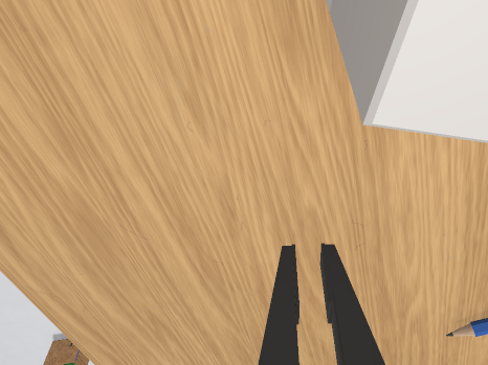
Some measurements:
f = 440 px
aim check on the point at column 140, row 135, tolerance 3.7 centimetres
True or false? False.
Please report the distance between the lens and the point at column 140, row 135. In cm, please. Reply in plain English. The range from the camera to the point at column 140, row 135 is 15.3 centimetres.
